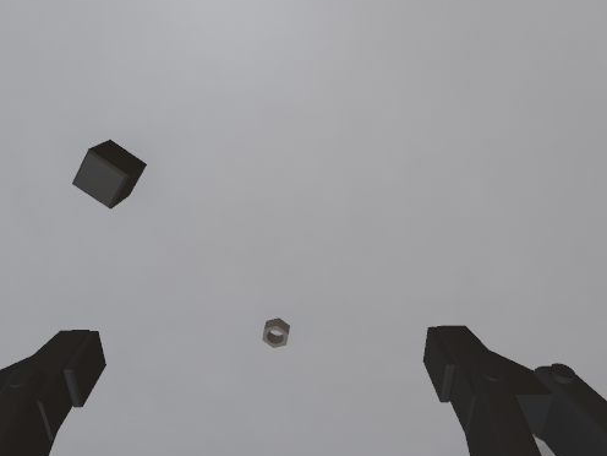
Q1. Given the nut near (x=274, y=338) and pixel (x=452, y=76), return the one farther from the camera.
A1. The nut near (x=274, y=338)

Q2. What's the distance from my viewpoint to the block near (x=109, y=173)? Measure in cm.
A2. Around 21.5 centimetres

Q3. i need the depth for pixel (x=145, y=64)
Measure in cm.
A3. Around 21.3 centimetres

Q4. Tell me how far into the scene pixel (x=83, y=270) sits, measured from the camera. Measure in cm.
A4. Around 27.3 centimetres

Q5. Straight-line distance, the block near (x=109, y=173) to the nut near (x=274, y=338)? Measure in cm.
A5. Around 14.4 centimetres

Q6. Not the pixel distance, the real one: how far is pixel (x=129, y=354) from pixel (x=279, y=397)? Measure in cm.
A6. Around 11.4 centimetres

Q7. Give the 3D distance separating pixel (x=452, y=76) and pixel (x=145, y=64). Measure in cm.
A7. Around 15.6 centimetres

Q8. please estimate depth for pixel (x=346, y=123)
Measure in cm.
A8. Around 21.5 centimetres

